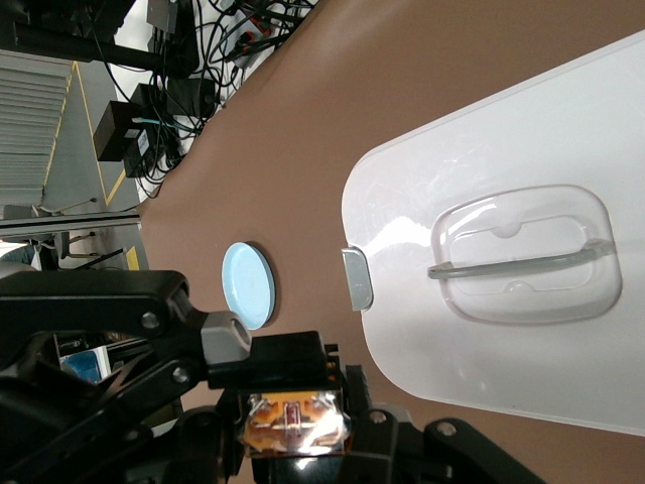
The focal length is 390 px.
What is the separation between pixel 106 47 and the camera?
0.870 meters

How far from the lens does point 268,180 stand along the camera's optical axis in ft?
2.451

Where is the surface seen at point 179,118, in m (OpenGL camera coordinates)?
(-0.365, 0.315, -0.979)

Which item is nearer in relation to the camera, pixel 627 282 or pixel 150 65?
pixel 627 282

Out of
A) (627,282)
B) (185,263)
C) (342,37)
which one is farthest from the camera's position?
(185,263)

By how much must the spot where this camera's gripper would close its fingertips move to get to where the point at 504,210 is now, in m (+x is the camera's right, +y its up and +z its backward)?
(0.143, 0.084, -0.122)

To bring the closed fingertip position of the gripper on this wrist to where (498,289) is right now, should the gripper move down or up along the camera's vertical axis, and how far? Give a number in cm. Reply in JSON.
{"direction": "up", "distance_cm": 2.4}

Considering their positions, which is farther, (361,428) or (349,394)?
(349,394)

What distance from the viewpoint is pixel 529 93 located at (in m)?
0.262

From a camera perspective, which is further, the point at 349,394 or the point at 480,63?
the point at 480,63

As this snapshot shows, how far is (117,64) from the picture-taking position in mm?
898

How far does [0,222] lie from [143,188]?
0.376 m

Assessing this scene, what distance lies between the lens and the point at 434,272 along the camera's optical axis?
1.065ft

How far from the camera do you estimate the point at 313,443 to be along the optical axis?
120 millimetres

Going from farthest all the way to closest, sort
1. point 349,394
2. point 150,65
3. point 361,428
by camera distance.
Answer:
point 150,65 > point 349,394 > point 361,428

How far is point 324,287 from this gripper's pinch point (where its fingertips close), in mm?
504

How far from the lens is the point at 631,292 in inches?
9.28

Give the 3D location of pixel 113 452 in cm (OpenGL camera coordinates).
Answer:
(-5.5, -5.4, -10.0)

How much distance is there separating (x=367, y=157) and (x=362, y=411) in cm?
28.4

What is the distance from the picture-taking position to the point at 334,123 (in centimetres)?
60.8

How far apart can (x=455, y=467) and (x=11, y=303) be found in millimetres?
142

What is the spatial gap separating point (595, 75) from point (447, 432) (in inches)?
9.44

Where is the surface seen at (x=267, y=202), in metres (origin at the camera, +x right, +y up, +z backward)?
(-0.111, 0.080, -0.758)

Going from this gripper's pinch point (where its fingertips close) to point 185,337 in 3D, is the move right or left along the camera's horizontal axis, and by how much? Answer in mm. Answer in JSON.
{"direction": "left", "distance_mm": 36}

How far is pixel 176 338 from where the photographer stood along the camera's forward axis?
0.426ft

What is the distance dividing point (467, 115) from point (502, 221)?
0.277 feet

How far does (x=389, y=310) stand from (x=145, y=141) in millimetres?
969
